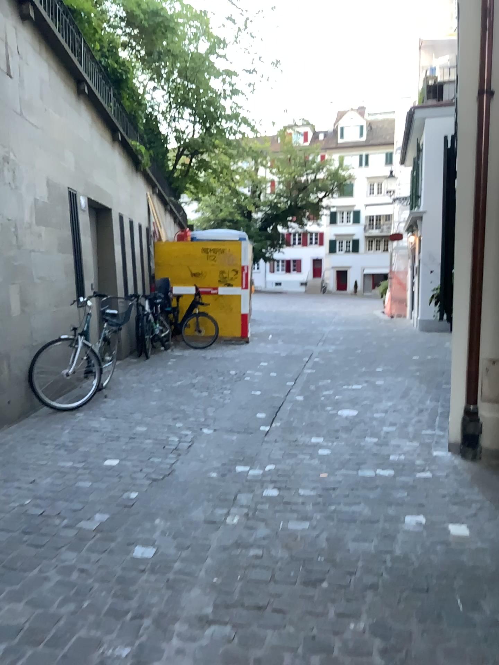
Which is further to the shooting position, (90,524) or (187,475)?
(187,475)

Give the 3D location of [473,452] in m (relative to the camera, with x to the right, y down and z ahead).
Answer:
(1.55, 0.87, 3.82)

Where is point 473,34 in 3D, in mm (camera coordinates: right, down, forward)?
(1513, -1965, 3732)

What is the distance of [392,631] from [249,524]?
105cm

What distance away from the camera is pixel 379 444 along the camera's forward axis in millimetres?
4242

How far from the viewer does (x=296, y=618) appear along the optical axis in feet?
6.85

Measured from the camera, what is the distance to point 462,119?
380 cm

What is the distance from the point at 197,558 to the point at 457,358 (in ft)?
7.40

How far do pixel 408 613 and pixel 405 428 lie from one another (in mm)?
2617

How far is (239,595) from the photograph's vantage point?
7.37 ft

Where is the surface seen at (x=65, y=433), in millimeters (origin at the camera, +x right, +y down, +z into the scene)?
(-1470, 871, 4438)

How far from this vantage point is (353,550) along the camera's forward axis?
8.52 ft

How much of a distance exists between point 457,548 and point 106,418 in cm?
329

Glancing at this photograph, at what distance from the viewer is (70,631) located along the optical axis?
1970mm

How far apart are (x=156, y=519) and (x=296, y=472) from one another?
111 centimetres

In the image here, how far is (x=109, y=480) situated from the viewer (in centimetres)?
345

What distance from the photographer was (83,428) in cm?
461

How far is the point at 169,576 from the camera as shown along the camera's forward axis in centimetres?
237

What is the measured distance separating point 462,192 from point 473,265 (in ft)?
1.73
